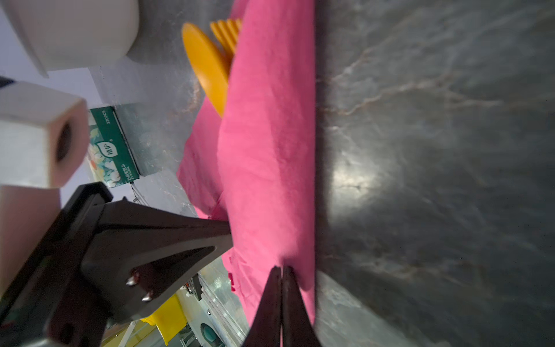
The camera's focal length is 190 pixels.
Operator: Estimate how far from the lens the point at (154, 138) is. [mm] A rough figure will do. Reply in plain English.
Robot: Around 236 mm.
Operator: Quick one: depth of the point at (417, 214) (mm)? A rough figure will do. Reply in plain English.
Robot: It's roughly 58 mm from the lens.
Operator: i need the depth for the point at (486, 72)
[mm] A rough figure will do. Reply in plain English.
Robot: That's 40 mm.
